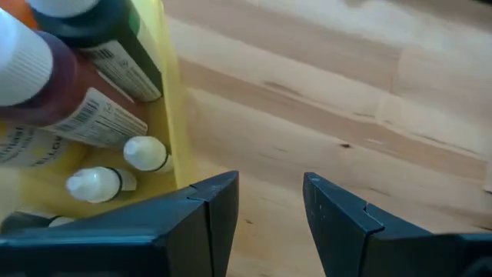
If the gripper traveled in a straight line from the camera to each object, which trip would be shorter, the white cap at (26, 57) or the white-capped bottle at (147, 156)? Format: JSON
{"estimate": "the white cap"}
Camera's-eye view: which sideways move, left or right, would risk hitting the white-capped bottle at (147, 156)? Format: JSON
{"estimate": "left"}
Which of the white cap at (26, 57) or the white-capped bottle at (147, 156) would come nearer the other if slid leftward in the camera's view? Format: JSON
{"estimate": "the white-capped bottle"}
Is it correct to say that the white cap at (26, 57) sits nearer to the camera than the white-capped bottle at (147, 156)? Format: JSON
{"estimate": "yes"}
